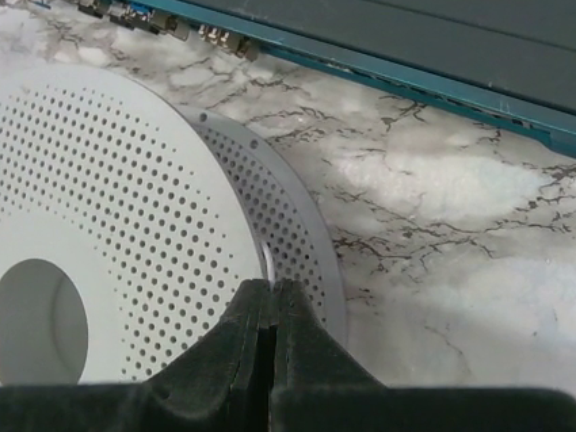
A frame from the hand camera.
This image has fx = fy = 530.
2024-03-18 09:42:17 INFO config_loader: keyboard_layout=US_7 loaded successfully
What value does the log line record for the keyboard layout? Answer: The recorded keyboard layout value is US_7.
Taking 50 cm as the threshold, is pixel (83, 186) beyond it from the camera? Answer yes or no. Answer: No.
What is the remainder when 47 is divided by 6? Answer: The remainder is 5.
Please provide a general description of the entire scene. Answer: A pale spool-like object with many small holes in its discs rests on a white marble-patterned surface with dark veins. A dark grey and teal device lies along the upper edge, with small metallic fittings beside it. The dark fingers of a gripper extend into view from the bottom, near the rim of the spool.
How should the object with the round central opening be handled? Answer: It should be grasped gently by its rim and kept steady so that its thin discs are not bent.
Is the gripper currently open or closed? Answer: It appears nearly closed.
what is distance of pixel (343, 190) to the camera
Roughly is fine. Reply in plain English. Answer: I'd estimate 21 cm.
How far apart are the perforated spool at (65, 206) and pixel (552, 243) in real space, point to point? Roughly is fine. Reply in plain English. Answer: Estimated: 17 cm.
